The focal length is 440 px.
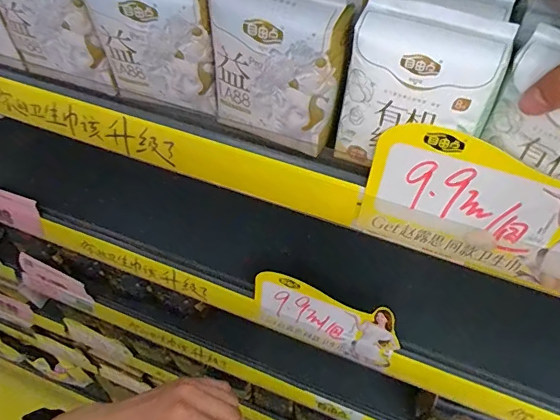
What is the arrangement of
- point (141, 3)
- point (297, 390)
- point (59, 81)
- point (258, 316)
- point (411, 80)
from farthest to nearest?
1. point (297, 390)
2. point (258, 316)
3. point (59, 81)
4. point (141, 3)
5. point (411, 80)

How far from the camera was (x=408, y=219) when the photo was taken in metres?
0.33

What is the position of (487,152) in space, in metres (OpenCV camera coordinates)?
(0.135, -0.037, 0.283)

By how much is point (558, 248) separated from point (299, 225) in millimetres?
331

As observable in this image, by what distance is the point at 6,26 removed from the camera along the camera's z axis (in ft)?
1.20

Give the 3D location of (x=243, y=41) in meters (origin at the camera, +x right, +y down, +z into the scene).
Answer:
(-0.024, -0.114, 0.300)

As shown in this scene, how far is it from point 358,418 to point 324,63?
0.59 metres

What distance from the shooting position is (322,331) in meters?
0.52

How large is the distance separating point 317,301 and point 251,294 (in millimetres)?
87

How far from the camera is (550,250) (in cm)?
30.1

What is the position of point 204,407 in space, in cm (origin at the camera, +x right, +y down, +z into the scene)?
(-6.6, 17.5, 39.5)

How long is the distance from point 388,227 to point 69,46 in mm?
288

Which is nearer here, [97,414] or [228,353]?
[97,414]

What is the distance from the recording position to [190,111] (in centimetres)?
36.7

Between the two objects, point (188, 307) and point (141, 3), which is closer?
point (141, 3)

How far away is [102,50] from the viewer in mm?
357

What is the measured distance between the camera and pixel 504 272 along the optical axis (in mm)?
323

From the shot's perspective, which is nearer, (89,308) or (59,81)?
(59,81)

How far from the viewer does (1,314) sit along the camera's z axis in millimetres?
1151

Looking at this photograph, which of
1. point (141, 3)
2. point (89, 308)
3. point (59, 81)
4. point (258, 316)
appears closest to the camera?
point (141, 3)

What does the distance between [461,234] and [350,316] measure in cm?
21.0

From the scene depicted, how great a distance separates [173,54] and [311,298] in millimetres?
300

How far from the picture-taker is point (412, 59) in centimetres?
26.5
